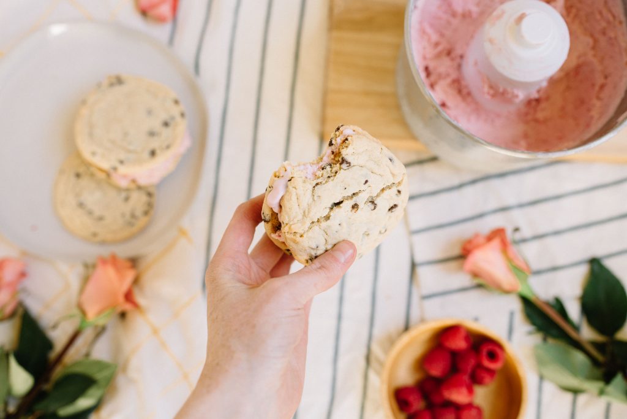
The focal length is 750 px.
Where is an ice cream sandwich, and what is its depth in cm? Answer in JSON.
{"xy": [337, 197], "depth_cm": 37.4}
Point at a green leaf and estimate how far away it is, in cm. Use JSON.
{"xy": [568, 368], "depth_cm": 49.8}
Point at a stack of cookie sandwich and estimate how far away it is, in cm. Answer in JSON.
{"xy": [120, 157], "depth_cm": 49.9}
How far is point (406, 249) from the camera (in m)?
0.520
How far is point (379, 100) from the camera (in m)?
0.503
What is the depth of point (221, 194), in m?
0.528
